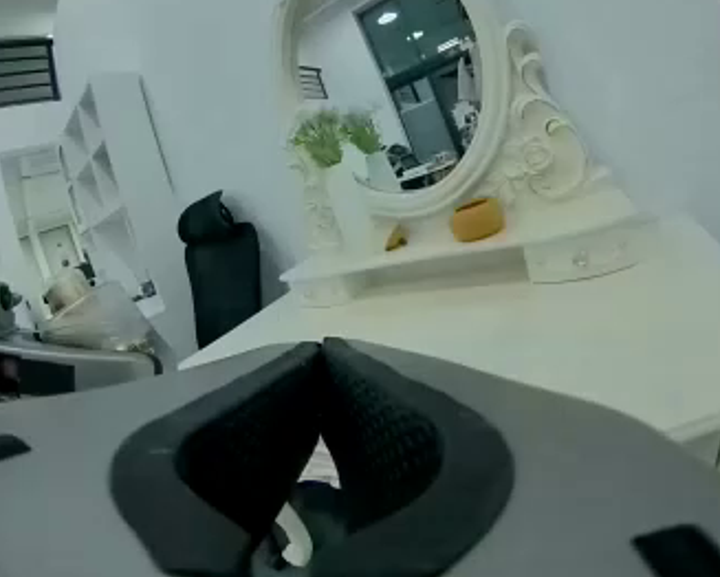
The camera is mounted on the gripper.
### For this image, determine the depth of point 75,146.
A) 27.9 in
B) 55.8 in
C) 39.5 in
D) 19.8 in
B) 55.8 in

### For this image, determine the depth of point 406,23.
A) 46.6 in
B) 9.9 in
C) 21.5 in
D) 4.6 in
C) 21.5 in

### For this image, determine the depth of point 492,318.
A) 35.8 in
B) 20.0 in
B) 20.0 in

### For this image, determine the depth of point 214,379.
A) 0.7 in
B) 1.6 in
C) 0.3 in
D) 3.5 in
D) 3.5 in

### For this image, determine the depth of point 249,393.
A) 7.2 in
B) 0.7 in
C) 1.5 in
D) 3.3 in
D) 3.3 in

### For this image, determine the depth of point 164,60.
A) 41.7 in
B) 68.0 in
A) 41.7 in

